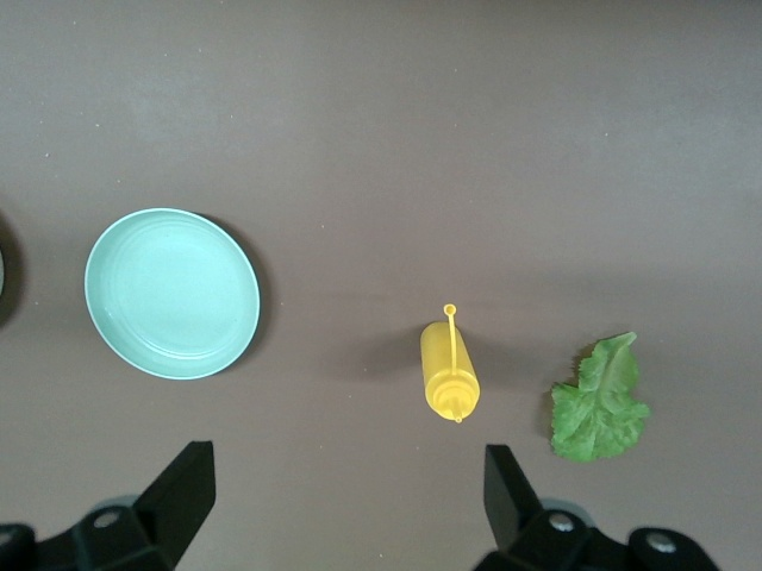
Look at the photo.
Is the mint-green plate seen at (170, 284) under 43 cm wide? -> yes
Locate the leaf first; is the mint-green plate seen at (170, 284) on its left or right side in the image? -> left
Toward the yellow squeeze bottle, does the mint-green plate seen at (170, 284) need to move up or down in the image? -> down
which direction does the mint-green plate seen at (170, 284) need to be dragged to reach the yellow squeeze bottle, right or left? -> right
Judging by the image, which way, down or up, should the mint-green plate seen at (170, 284) go to reach the leaf? -> down
